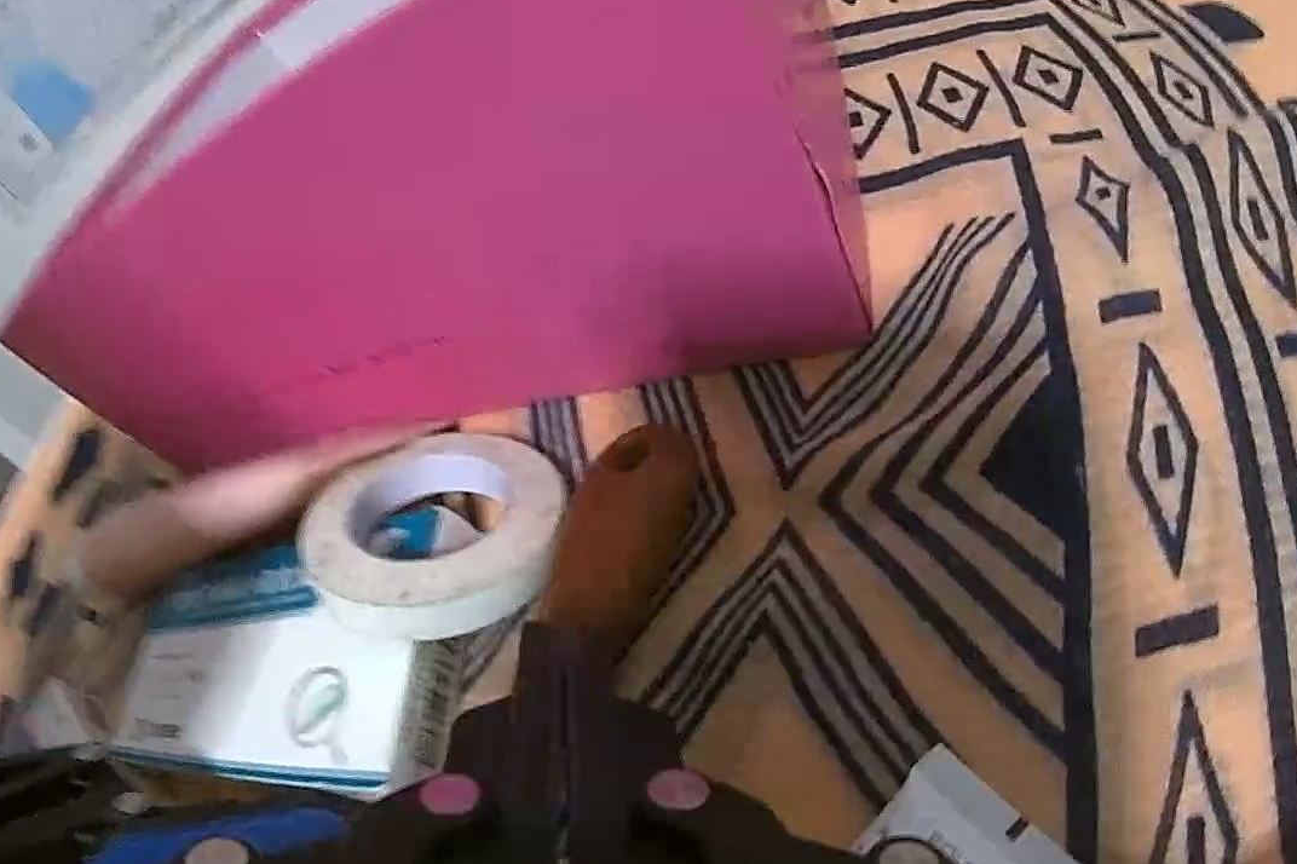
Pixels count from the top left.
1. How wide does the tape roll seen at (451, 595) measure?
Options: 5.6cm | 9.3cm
5.6cm
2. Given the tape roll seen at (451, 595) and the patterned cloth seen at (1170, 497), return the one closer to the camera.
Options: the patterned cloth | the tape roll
the patterned cloth
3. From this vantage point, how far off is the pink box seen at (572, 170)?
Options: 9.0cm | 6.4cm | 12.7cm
12.7cm
